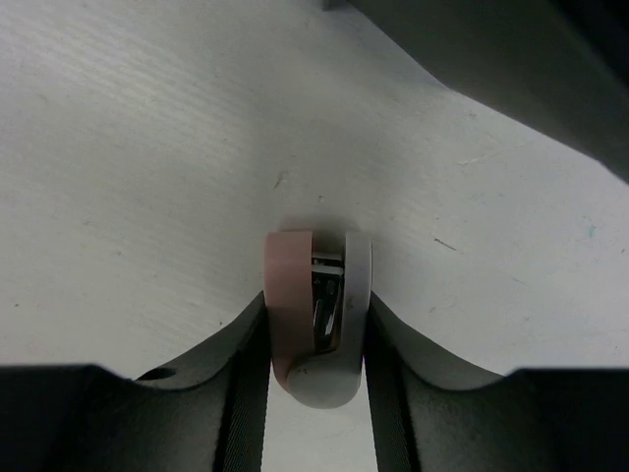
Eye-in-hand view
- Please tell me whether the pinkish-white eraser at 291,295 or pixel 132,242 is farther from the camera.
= pixel 132,242
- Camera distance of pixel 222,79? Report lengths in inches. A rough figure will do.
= 4
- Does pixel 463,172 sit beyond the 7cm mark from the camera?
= yes
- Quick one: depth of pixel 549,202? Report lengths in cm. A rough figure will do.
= 13
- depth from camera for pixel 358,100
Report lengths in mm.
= 116
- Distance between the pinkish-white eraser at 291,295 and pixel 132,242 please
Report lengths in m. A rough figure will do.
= 0.07
